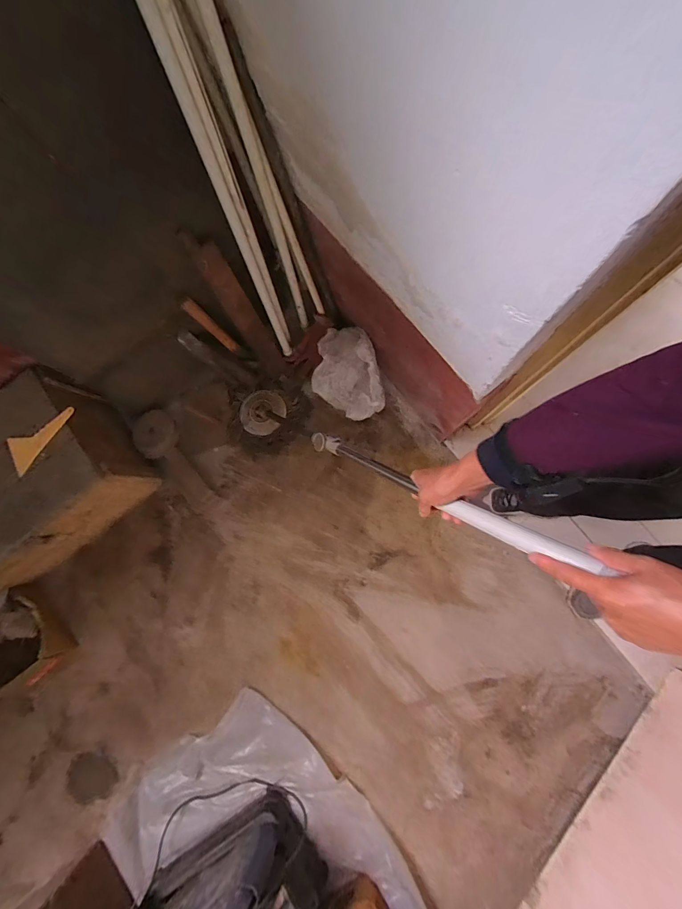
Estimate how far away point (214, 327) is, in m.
0.997
